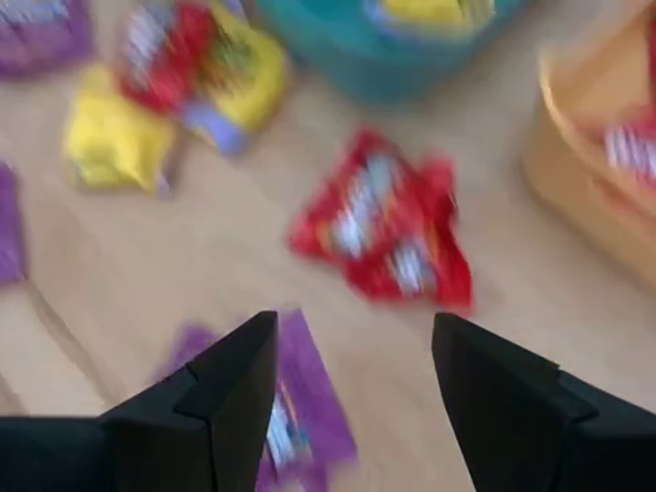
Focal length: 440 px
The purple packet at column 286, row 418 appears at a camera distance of 9 in.
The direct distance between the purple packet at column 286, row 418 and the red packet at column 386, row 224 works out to 4 in.
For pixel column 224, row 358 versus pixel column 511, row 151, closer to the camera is pixel column 224, row 358.
